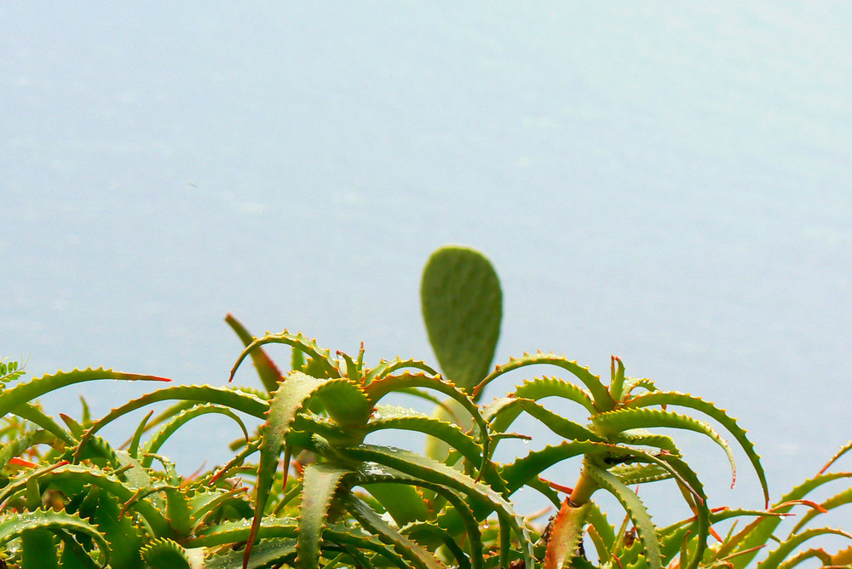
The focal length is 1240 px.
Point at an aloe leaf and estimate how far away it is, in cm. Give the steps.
Location: (187, 395)
Endpoints: (87, 431), (267, 402)
Apparent span = √((267 − 87)² + (431 − 402)²) = 182 px
Physical span ≈ 33.0 cm
Distance from the camera = focal length × physical span ÷ apparent span = 1240 × 33.0 ÷ 182 = 224.8 cm
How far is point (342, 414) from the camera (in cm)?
226.1
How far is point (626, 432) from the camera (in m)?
2.450
